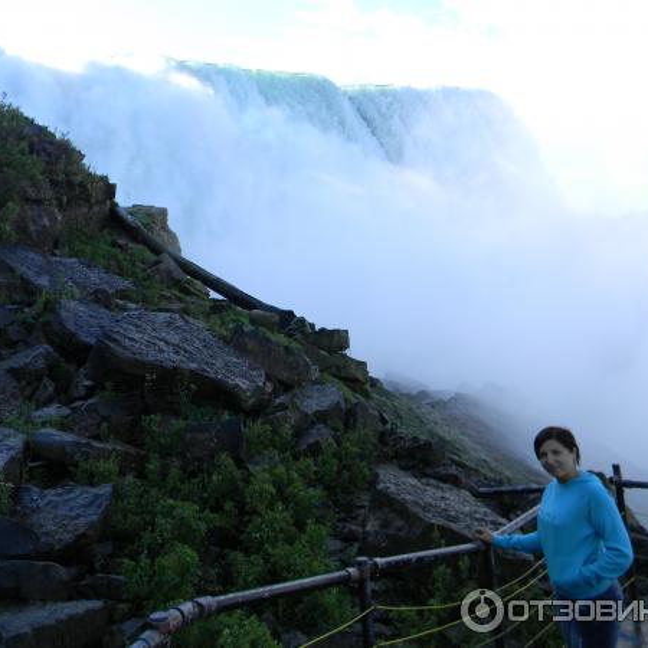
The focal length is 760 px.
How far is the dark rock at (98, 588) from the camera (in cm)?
594.1
